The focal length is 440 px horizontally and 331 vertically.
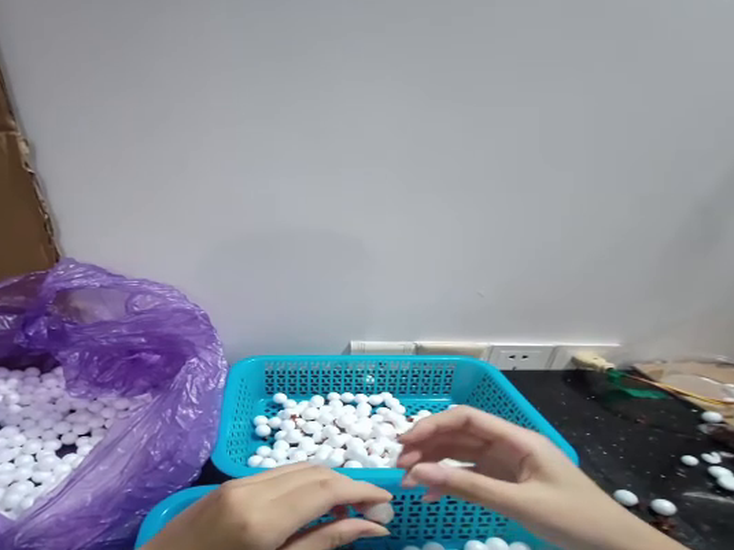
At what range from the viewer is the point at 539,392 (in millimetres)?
561

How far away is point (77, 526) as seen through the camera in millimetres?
207

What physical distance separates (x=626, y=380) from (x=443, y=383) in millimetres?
225

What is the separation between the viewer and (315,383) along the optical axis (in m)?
0.471

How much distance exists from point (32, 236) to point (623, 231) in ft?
2.047

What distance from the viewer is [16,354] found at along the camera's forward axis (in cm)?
39.2

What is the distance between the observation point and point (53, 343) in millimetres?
333

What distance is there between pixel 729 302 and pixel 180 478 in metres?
0.669

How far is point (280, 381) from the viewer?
0.463m

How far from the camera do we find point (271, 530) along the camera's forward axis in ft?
0.546

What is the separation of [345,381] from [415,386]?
8.1 centimetres

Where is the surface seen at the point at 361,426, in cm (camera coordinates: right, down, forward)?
(-0.4, 19.3, 40.0)

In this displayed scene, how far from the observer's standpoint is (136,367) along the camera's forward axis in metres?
0.384

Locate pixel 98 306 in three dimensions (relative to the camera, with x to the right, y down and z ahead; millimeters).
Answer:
(-292, 44, 438)

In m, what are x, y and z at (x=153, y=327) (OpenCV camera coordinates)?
(-0.182, 0.059, 0.348)

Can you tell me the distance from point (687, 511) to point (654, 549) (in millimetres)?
227

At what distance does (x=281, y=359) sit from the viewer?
0.467 meters
